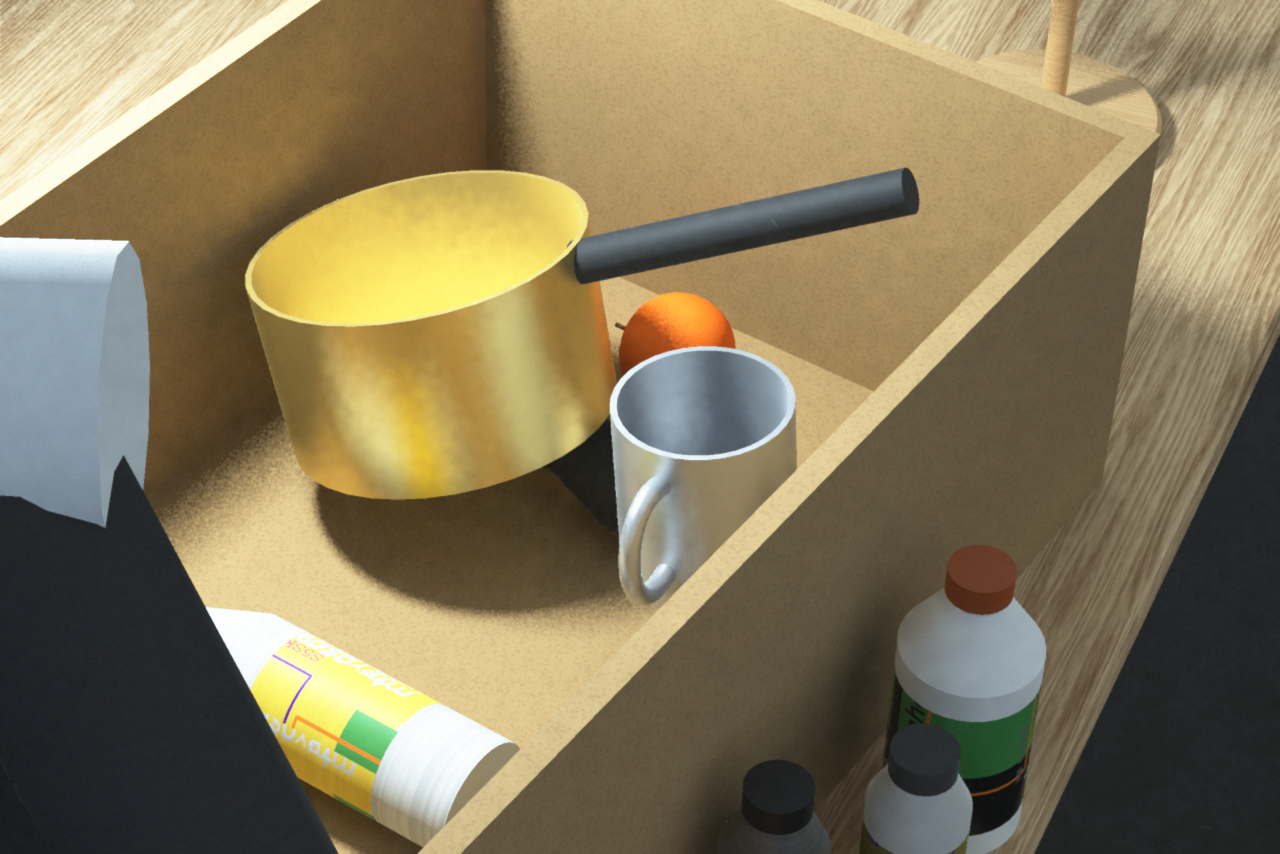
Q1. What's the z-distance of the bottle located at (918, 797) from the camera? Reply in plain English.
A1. Approximately 1.30 m.

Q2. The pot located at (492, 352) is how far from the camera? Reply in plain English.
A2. It's 1.44 m away.

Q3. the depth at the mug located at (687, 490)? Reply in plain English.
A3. It's roughly 1.37 m from the lens.

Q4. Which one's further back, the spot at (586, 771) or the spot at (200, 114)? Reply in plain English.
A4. It would be the spot at (200, 114).

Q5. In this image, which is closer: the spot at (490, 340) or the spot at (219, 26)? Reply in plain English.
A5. Should be the spot at (490, 340).

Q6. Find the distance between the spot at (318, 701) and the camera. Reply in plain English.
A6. It's 1.38 m away.

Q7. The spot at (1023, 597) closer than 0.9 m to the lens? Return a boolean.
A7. false

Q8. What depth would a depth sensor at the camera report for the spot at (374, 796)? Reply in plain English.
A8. The camera is 1.36 m from the spot at (374, 796).

